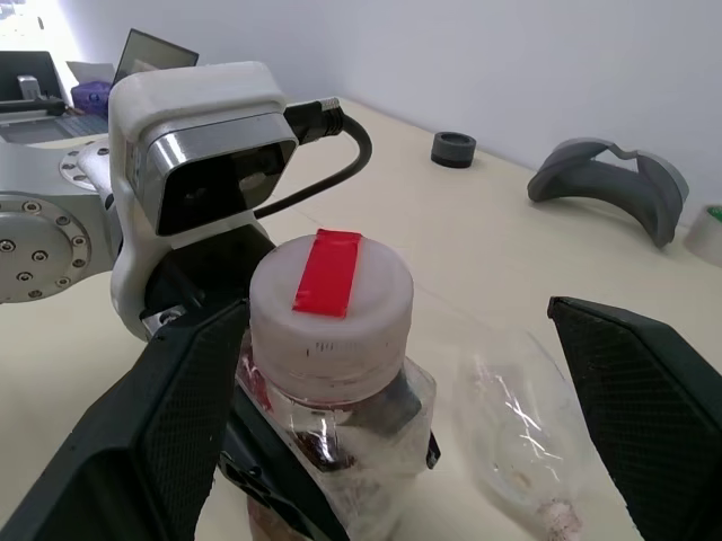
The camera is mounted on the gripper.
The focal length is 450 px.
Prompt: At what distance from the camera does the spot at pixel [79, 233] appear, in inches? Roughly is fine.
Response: Maybe 7 inches.

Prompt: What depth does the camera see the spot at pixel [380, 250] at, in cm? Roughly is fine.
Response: It's roughly 12 centimetres from the lens.

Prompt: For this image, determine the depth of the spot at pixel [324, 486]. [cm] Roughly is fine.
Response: 12 centimetres, roughly.

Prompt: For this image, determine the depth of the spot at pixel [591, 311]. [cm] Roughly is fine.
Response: Depth: 9 centimetres.

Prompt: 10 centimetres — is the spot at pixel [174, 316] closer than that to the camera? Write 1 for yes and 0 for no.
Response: 0

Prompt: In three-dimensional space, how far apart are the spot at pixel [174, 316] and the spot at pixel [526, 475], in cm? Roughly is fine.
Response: About 22 centimetres.

